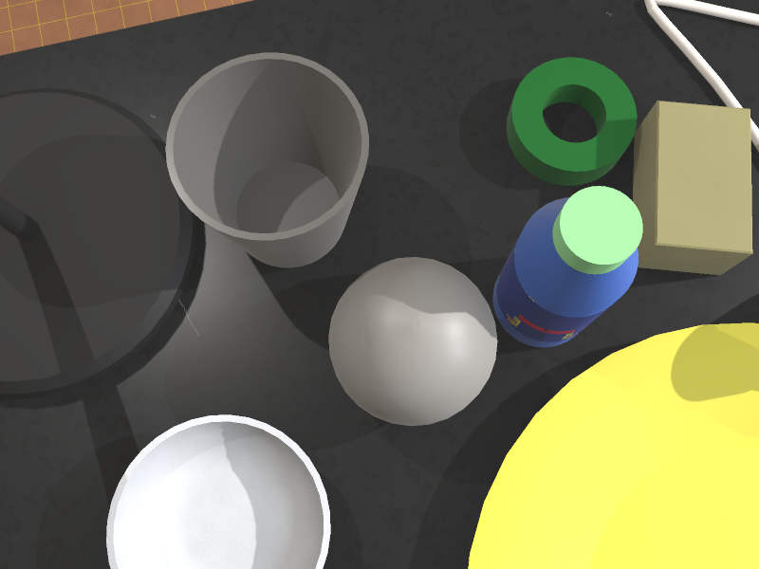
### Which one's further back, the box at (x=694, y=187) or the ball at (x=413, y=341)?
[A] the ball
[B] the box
B

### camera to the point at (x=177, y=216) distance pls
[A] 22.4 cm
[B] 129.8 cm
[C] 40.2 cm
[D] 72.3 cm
C

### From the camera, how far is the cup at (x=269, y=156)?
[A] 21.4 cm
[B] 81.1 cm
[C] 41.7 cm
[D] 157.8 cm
C

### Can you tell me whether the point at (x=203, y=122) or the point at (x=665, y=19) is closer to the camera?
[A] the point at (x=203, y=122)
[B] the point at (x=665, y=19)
A

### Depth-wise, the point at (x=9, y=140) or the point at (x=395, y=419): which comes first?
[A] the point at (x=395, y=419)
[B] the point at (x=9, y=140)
A

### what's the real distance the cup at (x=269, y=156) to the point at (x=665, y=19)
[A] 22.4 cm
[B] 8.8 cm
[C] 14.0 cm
A

